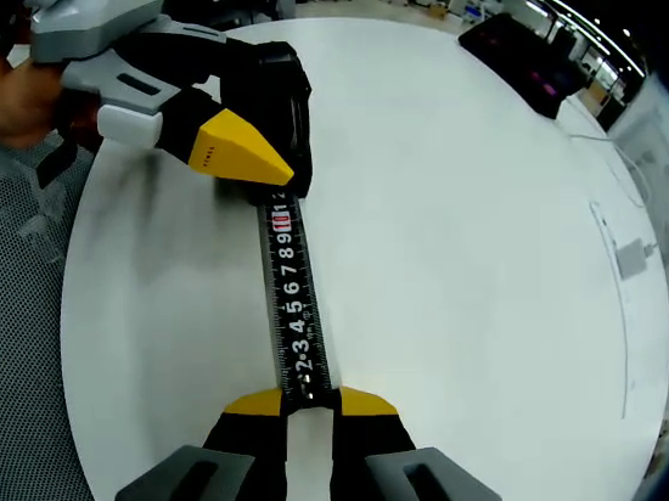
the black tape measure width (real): 1 inch
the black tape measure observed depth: 5 inches
